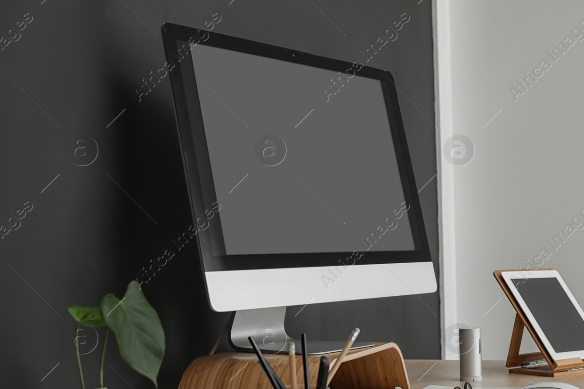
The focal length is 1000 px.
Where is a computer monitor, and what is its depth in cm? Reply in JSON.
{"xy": [294, 182], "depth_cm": 152.0}
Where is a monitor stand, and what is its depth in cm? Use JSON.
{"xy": [275, 333], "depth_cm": 156.0}
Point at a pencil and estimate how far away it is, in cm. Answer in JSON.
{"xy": [330, 376], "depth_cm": 133.2}
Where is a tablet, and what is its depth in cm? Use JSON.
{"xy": [554, 313], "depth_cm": 196.0}
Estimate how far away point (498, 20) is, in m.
2.622
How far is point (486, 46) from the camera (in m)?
2.641
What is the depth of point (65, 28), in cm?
141.0
